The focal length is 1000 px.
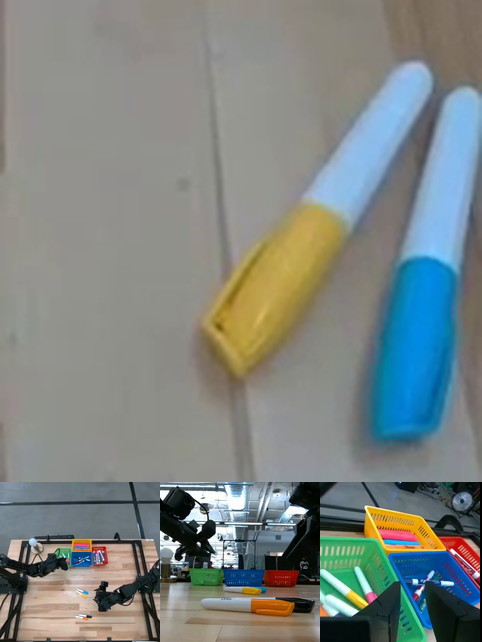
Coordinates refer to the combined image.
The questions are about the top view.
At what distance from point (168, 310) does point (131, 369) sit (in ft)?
0.048

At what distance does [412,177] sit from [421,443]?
0.062 metres

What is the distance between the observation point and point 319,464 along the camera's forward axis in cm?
18.3

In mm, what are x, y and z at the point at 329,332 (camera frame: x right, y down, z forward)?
(18, 18, 198)

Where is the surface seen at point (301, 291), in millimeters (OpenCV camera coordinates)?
(12, 10, 192)

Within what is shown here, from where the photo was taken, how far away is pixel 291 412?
0.615ft

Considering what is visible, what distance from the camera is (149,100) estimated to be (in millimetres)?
221

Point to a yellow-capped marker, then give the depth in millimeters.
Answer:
(307, 230), 196 millimeters

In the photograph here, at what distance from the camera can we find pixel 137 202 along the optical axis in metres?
0.207

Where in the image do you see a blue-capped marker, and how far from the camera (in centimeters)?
(428, 276), 19.5 centimeters

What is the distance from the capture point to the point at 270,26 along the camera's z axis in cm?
23.8

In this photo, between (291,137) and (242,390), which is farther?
(291,137)

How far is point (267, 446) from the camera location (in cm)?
18.3

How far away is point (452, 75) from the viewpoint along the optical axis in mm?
239

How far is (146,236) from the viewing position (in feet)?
0.666

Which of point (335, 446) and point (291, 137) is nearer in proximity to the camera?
point (335, 446)

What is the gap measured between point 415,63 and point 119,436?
4.26 inches

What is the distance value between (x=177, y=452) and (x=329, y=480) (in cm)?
2.8
